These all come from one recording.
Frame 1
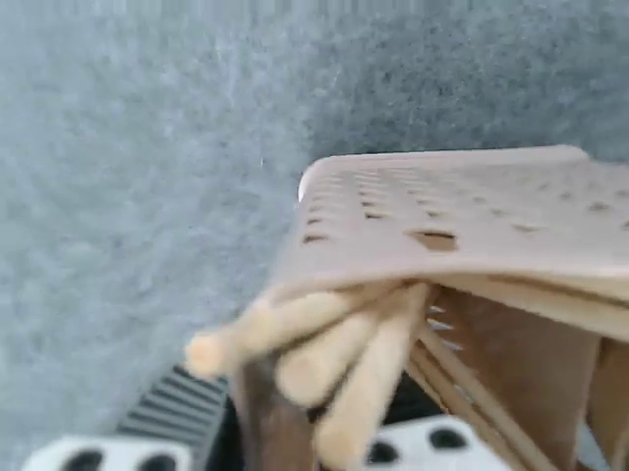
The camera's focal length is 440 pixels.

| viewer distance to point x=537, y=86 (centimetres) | 19.7 |
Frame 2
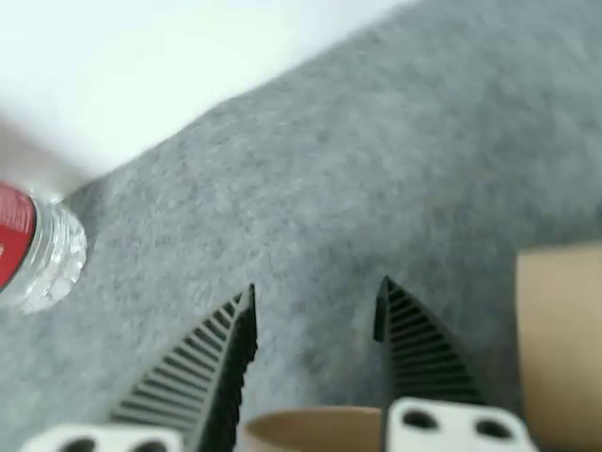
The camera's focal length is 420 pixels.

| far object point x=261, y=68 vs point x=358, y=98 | point x=261, y=68 |
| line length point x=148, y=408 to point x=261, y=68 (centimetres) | 22.2 |
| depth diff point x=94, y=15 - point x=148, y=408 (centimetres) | 14.0 |
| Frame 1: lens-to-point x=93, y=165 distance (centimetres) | 21.4 |
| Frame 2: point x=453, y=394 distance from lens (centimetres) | 8.4 |
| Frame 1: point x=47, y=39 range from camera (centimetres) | 20.6 |
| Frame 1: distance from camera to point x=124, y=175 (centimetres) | 21.4 |
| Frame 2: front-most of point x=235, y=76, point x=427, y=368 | point x=427, y=368 |
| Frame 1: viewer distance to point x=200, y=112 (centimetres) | 20.7 |
